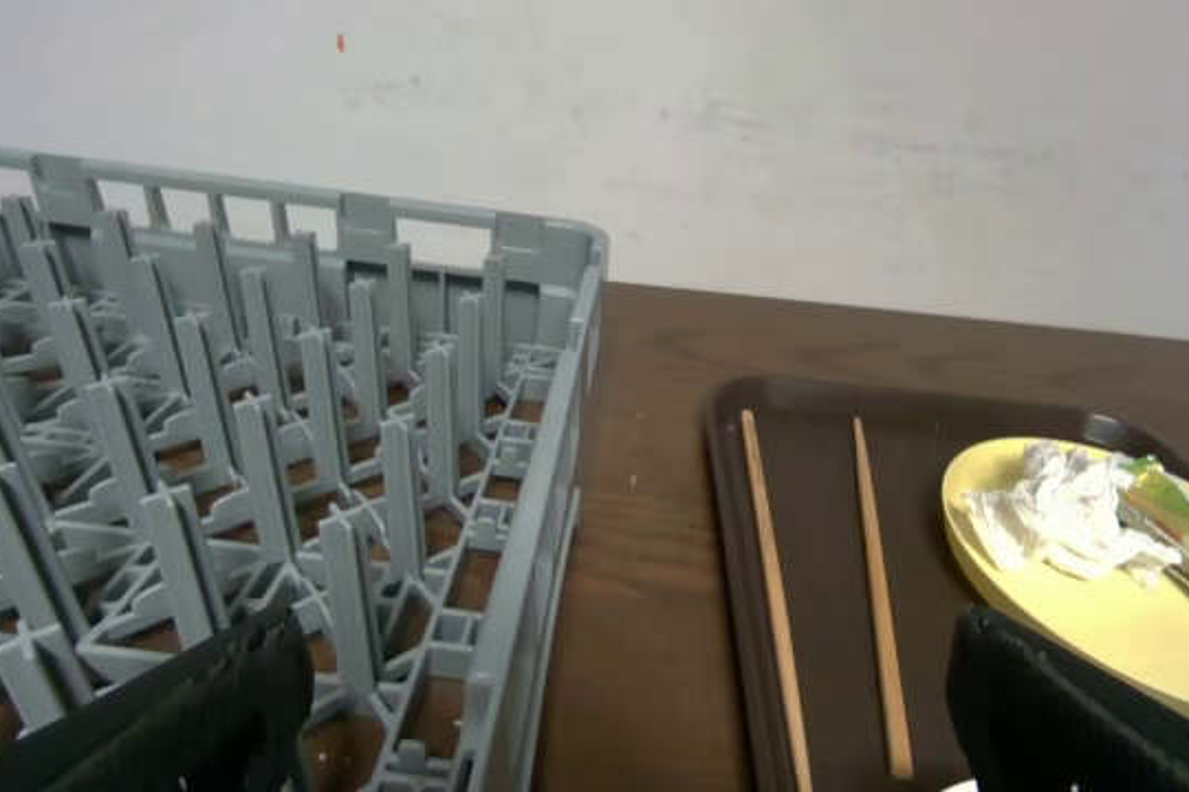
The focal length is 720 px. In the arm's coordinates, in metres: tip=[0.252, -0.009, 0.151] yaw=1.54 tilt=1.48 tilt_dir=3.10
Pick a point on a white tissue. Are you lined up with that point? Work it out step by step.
White tissue: at (1046, 520)
Spot straight below the gripper: below the picture
Error right in the picture ≈ 0.218 m
Error up in the picture ≈ 0.197 m
Picture right, in the arm's axes = (cos(yaw), sin(yaw)) = (cos(1.54), sin(1.54)) = (0.031, 1.000)
Picture up, in the arm's axes = (-sin(yaw), cos(yaw)) = (-1.000, 0.031)
Move = error right · picture right + error up · picture up = 0.218 · (0.031, 1.000) + 0.197 · (-1.000, 0.031) = (-0.190, 0.224) m
Target = tip + move = (0.252, -0.009) + (-0.190, 0.224) = (0.062, 0.215) m
Distance to move = √((-0.190)² + 0.224²) = 0.294 m
Lined up (within 0.02 m)? 0.294 ≥ 0.02, so no
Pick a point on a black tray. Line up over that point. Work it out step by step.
Black tray: at (919, 425)
Spot straight below the gripper: below the picture
Error right in the picture ≈ 0.211 m
Error up in the picture ≈ 0.325 m
Picture right, in the arm's axes = (cos(yaw), sin(yaw)) = (cos(1.54), sin(1.54)) = (0.031, 1.000)
Picture up, in the arm's axes = (-sin(yaw), cos(yaw)) = (-1.000, 0.031)
Move = error right · picture right + error up · picture up = 0.211 · (0.031, 1.000) + 0.325 · (-1.000, 0.031) = (-0.318, 0.221) m
Target = tip + move = (0.252, -0.009) + (-0.318, 0.221) = (-0.066, 0.212) m
Distance to move = √((-0.318)² + 0.221²) = 0.387 m
Lined up before moving (within 0.02 m)? 0.387 ≥ 0.02, so no
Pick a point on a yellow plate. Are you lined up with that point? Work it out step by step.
Yellow plate: at (1139, 630)
Spot straight below the gripper: below the picture
Error right in the picture ≈ 0.260 m
Error up in the picture ≈ 0.162 m
Picture right, in the arm's axes = (cos(yaw), sin(yaw)) = (cos(1.54), sin(1.54)) = (0.031, 1.000)
Picture up, in the arm's axes = (-sin(yaw), cos(yaw)) = (-1.000, 0.031)
Move = error right · picture right + error up · picture up = 0.260 · (0.031, 1.000) + 0.162 · (-1.000, 0.031) = (-0.154, 0.265) m
Target = tip + move = (0.252, -0.009) + (-0.154, 0.265) = (0.098, 0.256) m
Distance to move = √((-0.154)² + 0.265²) = 0.306 m
Lined up (within 0.02 m)? 0.306 ≥ 0.02, so no
